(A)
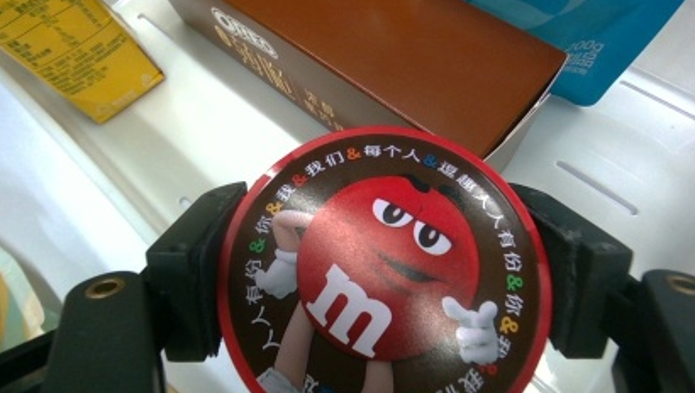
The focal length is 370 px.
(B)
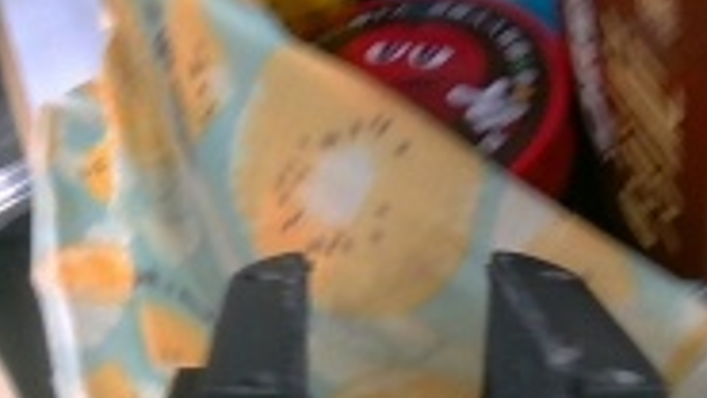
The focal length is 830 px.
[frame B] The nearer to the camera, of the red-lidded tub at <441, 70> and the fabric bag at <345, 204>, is the fabric bag.
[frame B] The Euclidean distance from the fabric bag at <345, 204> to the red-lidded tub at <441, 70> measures 1.9 inches.
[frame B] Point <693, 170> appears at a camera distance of 4.5 inches.
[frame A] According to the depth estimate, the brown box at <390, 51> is 4.7 inches from the camera.
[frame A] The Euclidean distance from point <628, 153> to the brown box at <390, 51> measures 4.5 inches.
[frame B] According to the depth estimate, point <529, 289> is 3.7 inches from the camera.
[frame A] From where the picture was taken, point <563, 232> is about 2.8 inches away.
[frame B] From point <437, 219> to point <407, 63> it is 2.2 inches.
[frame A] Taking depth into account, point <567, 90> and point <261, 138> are 5.5 inches apart.
